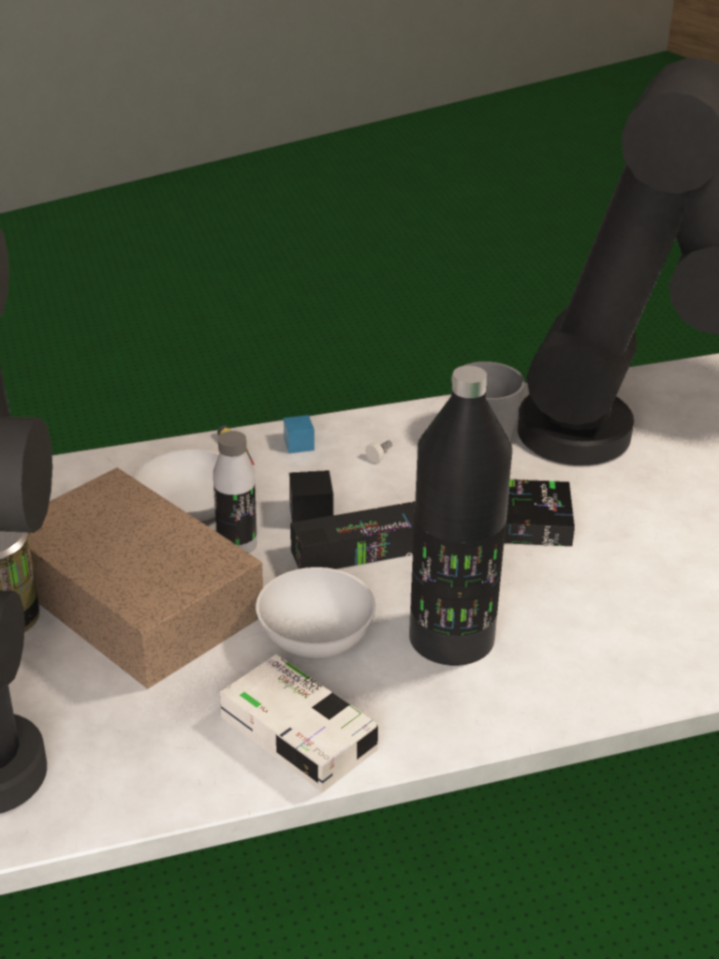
Which is nearer to the camera, would you say: the box seen at (140, 576) or the point at (158, 449)? box seen at (140, 576)
Check: the point at (313, 697) nearer than 2 m to camera? Yes.
Which sits closer to the camera, the bottle seen at (235, 492) or the point at (514, 362), in this frame? bottle seen at (235, 492)
